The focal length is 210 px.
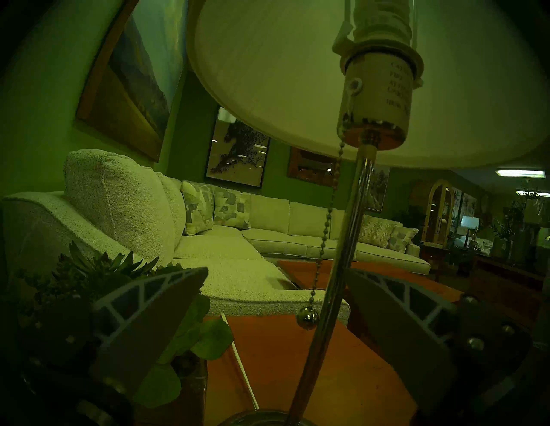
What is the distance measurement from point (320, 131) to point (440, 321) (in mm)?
200

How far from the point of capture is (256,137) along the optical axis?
2.652 metres

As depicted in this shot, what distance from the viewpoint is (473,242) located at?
3726mm

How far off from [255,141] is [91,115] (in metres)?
2.145

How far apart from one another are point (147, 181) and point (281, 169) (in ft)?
7.427

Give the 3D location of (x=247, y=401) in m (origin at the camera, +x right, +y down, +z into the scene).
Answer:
(-0.037, 0.258, 0.245)

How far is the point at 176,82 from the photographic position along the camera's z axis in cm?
166.5

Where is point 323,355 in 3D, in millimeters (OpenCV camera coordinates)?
(34, 100, 136)

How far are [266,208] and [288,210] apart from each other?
31.1cm

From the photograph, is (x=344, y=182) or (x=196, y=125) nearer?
(x=196, y=125)

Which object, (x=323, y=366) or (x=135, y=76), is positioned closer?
(x=323, y=366)

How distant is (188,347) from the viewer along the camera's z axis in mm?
196

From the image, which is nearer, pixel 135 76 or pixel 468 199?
pixel 135 76

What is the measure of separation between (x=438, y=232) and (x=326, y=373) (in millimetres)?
4076

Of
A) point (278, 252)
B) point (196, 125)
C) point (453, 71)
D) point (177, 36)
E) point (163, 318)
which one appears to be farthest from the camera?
point (196, 125)

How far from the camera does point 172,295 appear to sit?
0.080m

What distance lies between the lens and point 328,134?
0.721 ft

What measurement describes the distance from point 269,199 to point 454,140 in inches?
93.67

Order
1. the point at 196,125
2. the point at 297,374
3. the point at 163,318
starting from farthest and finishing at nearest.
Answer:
1. the point at 196,125
2. the point at 297,374
3. the point at 163,318

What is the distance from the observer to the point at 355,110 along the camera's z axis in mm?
117

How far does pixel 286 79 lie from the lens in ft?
0.546

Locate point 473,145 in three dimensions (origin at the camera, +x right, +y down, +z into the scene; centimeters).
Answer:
(16.3, -5.5, 14.2)

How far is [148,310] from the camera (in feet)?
0.218
